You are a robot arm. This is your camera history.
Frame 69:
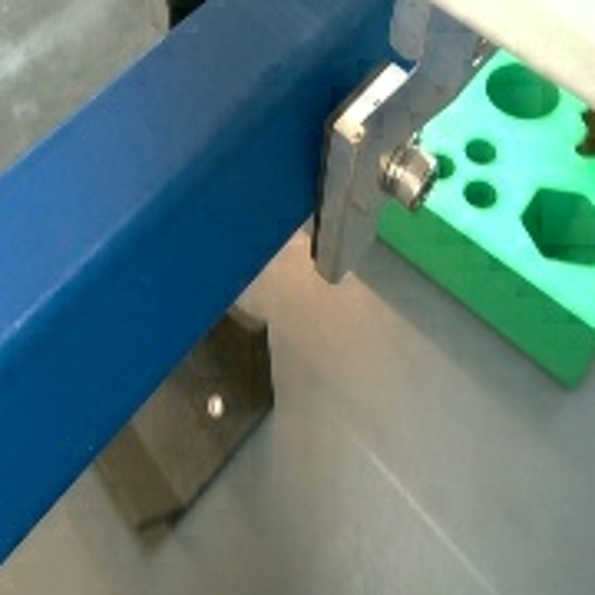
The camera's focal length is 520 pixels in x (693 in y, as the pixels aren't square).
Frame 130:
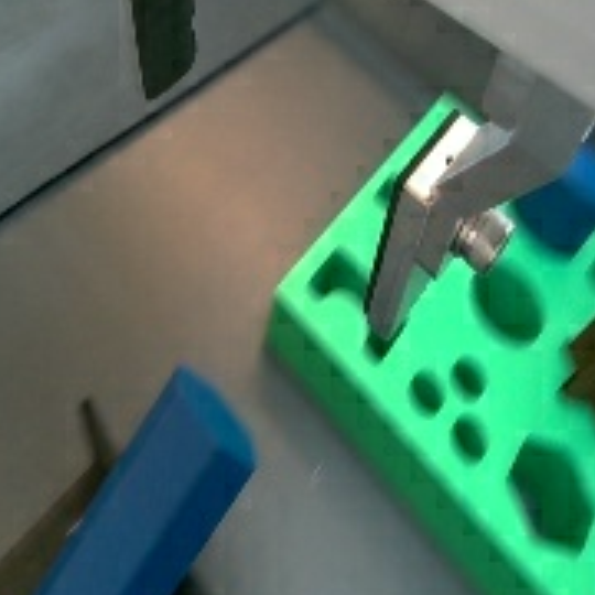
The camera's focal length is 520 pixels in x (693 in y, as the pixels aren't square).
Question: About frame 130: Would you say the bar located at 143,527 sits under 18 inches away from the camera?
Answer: yep

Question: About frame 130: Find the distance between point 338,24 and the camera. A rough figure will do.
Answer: approx. 22 inches

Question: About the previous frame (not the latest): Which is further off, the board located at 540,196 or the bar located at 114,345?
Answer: the board

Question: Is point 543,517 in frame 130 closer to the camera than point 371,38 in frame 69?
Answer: nope

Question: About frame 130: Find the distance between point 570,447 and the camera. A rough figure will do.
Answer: approx. 14 inches

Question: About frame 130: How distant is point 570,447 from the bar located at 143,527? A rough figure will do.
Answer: approx. 11 inches

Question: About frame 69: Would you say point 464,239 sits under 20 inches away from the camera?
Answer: yep

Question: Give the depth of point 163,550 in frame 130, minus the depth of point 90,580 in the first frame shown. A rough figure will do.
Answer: -3 inches

